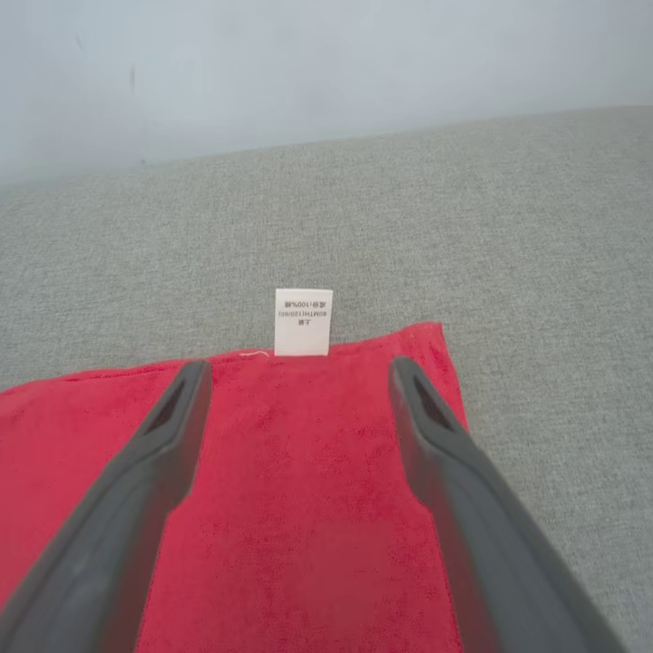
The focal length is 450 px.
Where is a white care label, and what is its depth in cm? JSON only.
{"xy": [300, 305], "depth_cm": 19.5}
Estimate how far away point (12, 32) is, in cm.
36.2
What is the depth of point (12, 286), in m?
0.262
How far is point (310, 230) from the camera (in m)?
0.263
